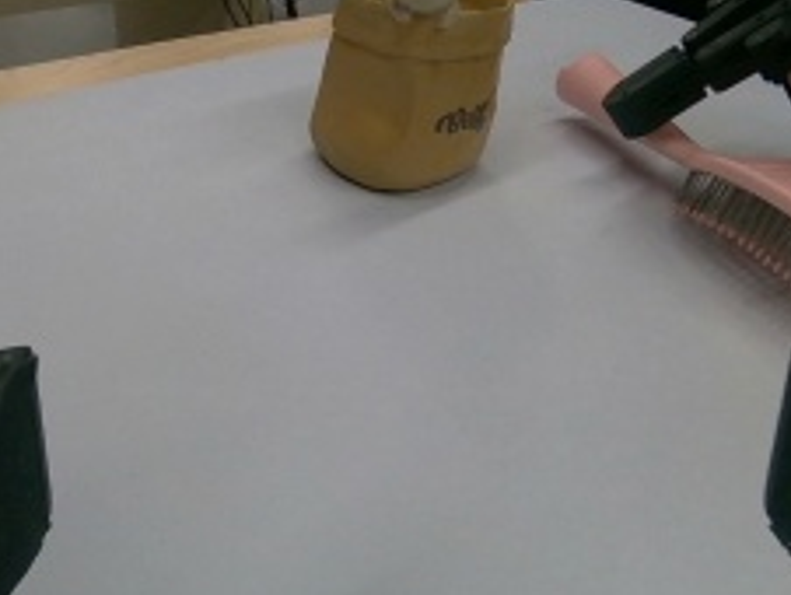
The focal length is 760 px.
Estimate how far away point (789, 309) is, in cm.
29.5
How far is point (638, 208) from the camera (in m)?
0.35
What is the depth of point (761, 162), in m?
0.32
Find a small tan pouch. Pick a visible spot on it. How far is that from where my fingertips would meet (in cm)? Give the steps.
Where the fingertips would meet: at (387, 379), depth ≈ 11.4 cm
Small tan pouch: at (407, 92), depth ≈ 30.9 cm
Ahead = object depth - fingertip depth = 30.9 - 11.4 = 19.5 cm
Right of the fingertips ≈ 2.5 cm
Down from the fingertips ≈ -10.4 cm
Distance = √(ahead² + right² + down²) = √(19.5² + 2.5² + (-10.4)²) = 22.2 cm
